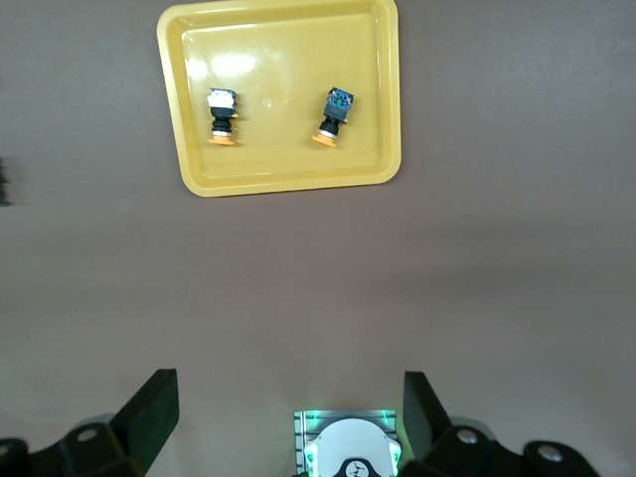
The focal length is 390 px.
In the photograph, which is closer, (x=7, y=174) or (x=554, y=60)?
(x=554, y=60)

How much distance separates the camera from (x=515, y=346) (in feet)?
2.253

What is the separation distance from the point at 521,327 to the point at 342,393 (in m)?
0.344

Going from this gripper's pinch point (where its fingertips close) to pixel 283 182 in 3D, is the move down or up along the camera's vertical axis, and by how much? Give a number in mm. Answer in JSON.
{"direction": "up", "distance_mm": 149}

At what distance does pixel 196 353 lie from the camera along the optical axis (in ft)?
2.293

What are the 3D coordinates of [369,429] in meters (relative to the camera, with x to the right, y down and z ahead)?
(0.090, 0.353, 0.711)

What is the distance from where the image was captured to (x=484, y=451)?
99mm

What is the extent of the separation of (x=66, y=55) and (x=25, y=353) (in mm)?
530

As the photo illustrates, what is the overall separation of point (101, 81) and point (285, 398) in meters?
0.618

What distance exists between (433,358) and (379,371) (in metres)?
0.102

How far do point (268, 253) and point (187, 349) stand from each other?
24.0 cm

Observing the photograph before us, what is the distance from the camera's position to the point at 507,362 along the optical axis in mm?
696

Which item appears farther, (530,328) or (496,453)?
(530,328)

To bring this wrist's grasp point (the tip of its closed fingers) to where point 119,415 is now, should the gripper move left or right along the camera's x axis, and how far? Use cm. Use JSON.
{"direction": "left", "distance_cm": 5.0}

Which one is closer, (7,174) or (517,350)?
(7,174)

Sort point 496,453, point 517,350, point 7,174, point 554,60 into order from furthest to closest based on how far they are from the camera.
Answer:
point 517,350
point 7,174
point 554,60
point 496,453

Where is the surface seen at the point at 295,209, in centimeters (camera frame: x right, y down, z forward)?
(-4.0, -5.0, 62.4)

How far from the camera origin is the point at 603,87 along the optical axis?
0.567m

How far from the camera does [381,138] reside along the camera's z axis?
1.942 ft

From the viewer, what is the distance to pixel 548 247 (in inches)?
25.02

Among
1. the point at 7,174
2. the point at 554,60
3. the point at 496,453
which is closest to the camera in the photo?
the point at 496,453

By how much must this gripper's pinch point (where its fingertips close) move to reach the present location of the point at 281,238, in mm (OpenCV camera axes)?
(-53, -61, 475)

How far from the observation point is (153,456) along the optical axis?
0.421ft

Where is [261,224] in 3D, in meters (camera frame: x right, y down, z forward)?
(-0.096, -0.026, 0.632)

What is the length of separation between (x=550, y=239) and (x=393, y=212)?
10.49 inches

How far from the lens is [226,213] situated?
628 mm

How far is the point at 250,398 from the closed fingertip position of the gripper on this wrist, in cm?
62.2
